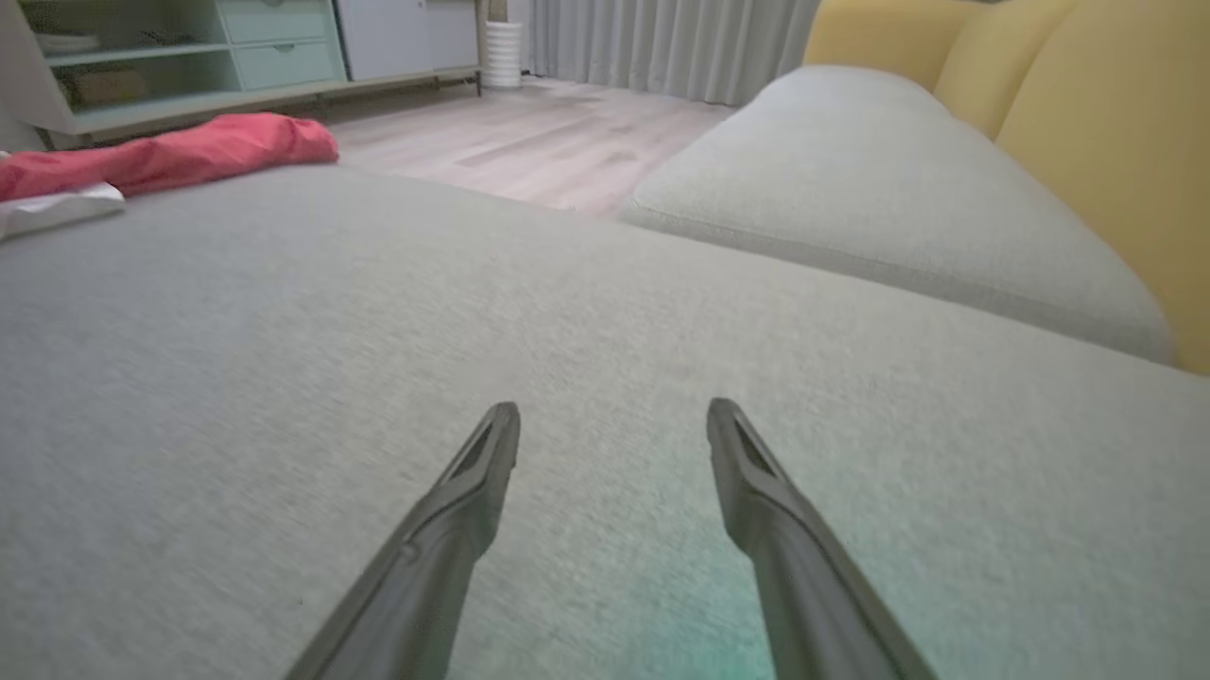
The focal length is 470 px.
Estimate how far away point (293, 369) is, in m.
0.173
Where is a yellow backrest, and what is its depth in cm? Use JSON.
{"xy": [1107, 124], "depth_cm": 65.1}
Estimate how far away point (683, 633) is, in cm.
11.1
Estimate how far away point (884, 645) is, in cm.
5.3
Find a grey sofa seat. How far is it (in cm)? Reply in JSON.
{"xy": [270, 333], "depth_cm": 18.9}
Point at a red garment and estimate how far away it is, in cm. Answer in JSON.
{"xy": [246, 143], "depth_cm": 37.4}
